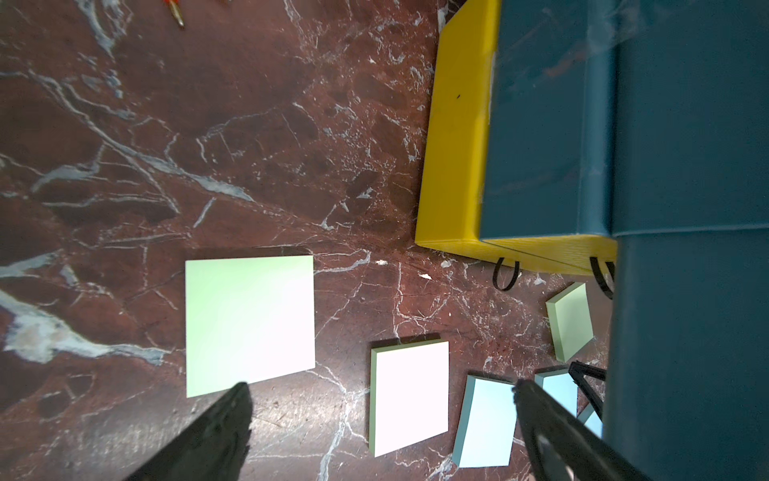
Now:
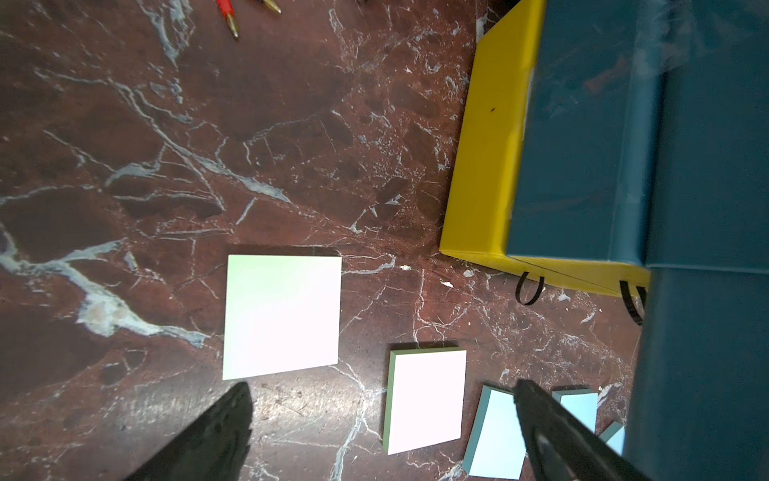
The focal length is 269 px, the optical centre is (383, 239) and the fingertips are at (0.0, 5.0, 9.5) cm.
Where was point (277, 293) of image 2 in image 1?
[244, 298]
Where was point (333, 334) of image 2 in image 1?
[309, 337]
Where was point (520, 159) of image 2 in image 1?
[487, 142]
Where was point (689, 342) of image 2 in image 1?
[659, 306]
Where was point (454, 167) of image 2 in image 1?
[424, 157]
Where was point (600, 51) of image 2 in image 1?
[555, 32]
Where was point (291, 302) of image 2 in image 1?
[261, 307]
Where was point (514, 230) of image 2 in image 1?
[486, 213]
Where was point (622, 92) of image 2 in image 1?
[579, 68]
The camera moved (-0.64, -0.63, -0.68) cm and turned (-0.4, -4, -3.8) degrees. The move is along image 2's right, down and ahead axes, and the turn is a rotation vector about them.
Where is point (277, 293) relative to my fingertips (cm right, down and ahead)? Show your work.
Same point in image 1: (244, 298)
Lens distortion: small
Corrected for the turn = (244, 298) rotated by (0.4, 4, 3.8) degrees = (264, 286)
Disparity in x = 264 - 277 = -13 px
Pixels from centre = 264 - 383 = -119 px
Depth = (focal length * move right - pixels from centre * move ahead) / disparity = (269 * (-0.64) - (-119) * (-0.68)) / (-13) = (-172.16 - 80.92) / (-13) = -253.08 / (-13) = 19.5 cm
Right of the camera ≈ -7.6 cm
Down from the camera ≈ 3.7 cm
From the fingertips = (right, down, depth) - fingertips = (-7.6, 3.7, 19.5) - (0.0, 5.0, 9.5) = (-7.6, -1.3, 10.0) cm
Is that point where the fingertips would close? no
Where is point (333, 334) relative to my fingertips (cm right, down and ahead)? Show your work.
Same point in image 1: (309, 337)
Lens distortion: small
Corrected for the turn = (309, 337) rotated by (0.4, 4, 3.8) degrees = (323, 329)
Disparity in x = 323 - 333 = -10 px
Pixels from centre = 323 - 383 = -60 px
Depth = (focal length * move right - pixels from centre * move ahead) / disparity = (269 * (-0.64) - (-60) * (-0.68)) / (-10) = (-172.16 - 40.8) / (-10) = -212.96 / (-10) = 21.3 cm
Right of the camera ≈ -3.9 cm
Down from the camera ≈ 7.0 cm
From the fingertips = (right, down, depth) - fingertips = (-3.9, 7.0, 21.3) - (0.0, 5.0, 9.5) = (-3.9, 2.0, 11.8) cm
Is that point where the fingertips would close? no
